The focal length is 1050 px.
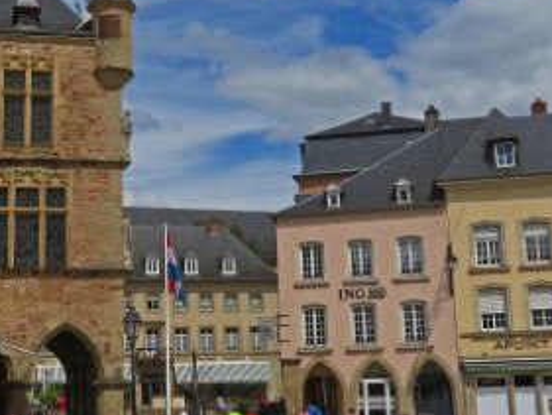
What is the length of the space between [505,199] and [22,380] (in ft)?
68.6

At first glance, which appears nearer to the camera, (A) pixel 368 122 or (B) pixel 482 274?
(B) pixel 482 274

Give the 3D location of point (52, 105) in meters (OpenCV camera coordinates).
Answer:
(-6.35, -2.90, 29.28)

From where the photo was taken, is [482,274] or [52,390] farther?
[52,390]

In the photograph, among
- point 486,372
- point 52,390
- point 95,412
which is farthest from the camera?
point 52,390

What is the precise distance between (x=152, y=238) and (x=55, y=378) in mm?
12555

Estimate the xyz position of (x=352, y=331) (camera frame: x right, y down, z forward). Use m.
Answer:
(2.97, 4.86, 41.68)

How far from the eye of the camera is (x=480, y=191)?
41010 millimetres

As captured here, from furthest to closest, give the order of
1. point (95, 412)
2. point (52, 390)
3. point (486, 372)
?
1. point (52, 390)
2. point (486, 372)
3. point (95, 412)

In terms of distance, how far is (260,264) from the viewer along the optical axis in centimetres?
6867

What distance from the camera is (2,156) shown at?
93.7ft

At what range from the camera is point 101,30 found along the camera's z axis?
1176 inches

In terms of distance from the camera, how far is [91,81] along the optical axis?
29.6 meters

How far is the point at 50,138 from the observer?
29.2 meters

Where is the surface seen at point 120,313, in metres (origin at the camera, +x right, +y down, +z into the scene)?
(-4.27, 2.92, 28.61)

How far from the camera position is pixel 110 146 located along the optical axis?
29431 mm

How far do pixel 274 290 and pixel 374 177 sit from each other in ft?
82.0

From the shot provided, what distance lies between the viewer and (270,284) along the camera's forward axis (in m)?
67.4

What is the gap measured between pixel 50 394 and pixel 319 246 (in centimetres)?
2240

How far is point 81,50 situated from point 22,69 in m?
1.79

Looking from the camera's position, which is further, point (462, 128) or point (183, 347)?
point (183, 347)

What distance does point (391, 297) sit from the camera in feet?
135

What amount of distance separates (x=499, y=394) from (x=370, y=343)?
5.18 metres
